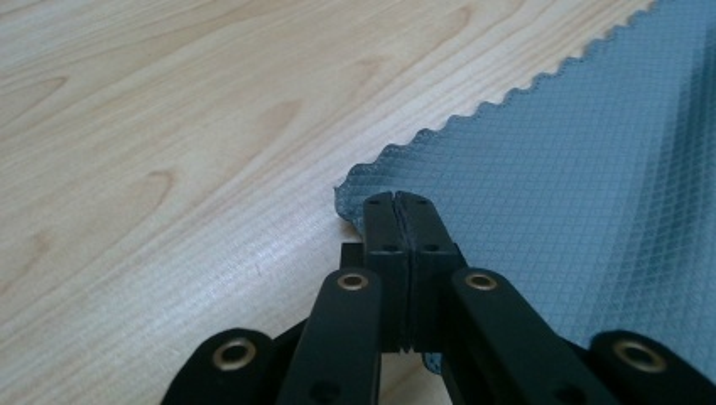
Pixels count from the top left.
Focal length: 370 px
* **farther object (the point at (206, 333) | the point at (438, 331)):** the point at (206, 333)
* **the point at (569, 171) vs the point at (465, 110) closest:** the point at (569, 171)
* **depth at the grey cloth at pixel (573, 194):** 10.3 cm
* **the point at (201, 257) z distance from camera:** 11.3 cm
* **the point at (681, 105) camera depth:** 11.8 cm
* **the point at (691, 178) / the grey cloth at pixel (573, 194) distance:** 3.3 cm
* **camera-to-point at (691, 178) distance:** 10.2 cm
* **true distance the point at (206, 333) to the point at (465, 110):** 11.2 cm
